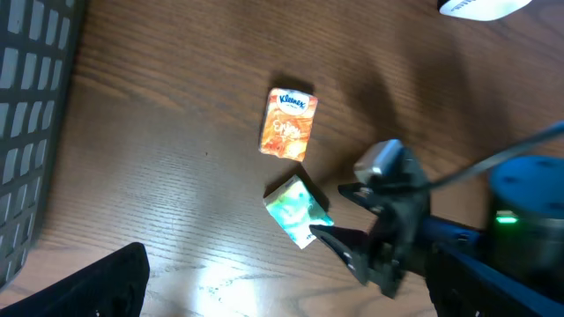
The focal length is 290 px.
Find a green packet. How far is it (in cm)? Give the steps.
Location: (294, 208)
Endpoints: (280, 225), (314, 199)
Size in pixels = √((314 − 280)² + (225 − 199)²) = 43 px
Real size ≈ 5.1 cm
Distance = focal length × real size ÷ size in pixels = 290 × 5.1 ÷ 43 = 34.4 cm
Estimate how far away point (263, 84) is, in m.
0.332
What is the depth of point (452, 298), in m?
0.078
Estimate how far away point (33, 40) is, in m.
0.198
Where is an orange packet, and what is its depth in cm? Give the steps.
Location: (293, 105)
Endpoints: (279, 157), (294, 91)
Size in pixels = √((294 − 279)² + (157 − 91)²) = 68 px
Real size ≈ 7.4 cm
Distance = focal length × real size ÷ size in pixels = 290 × 7.4 ÷ 68 = 31.6 cm
